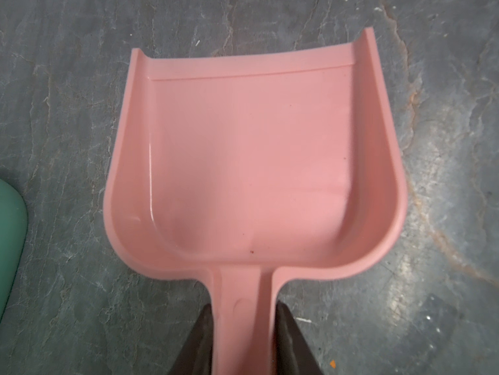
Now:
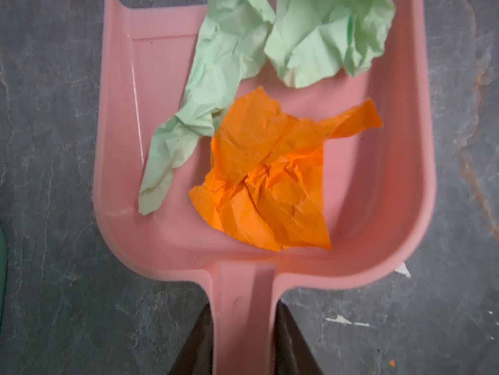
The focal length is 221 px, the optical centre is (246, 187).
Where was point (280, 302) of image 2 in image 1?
on the gripper
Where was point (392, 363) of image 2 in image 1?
[333, 364]
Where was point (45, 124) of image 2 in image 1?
[70, 134]
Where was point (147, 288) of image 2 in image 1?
[123, 269]
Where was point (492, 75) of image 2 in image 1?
[424, 96]
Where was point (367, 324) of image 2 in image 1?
[309, 321]
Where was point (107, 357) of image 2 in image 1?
[84, 329]
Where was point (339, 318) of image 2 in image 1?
hidden
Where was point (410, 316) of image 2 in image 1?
[351, 316]
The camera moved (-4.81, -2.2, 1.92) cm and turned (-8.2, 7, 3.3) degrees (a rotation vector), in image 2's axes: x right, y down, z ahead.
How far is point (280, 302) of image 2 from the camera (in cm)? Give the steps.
In image 1: it moves with the camera, so can't triangulate
Estimated depth ≈ 8.9 cm
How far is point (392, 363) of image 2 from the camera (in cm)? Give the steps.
In image 1: (333, 364)
Lens distortion: small, but non-square pixels can throw off triangulation
Estimated depth ≈ 13.3 cm
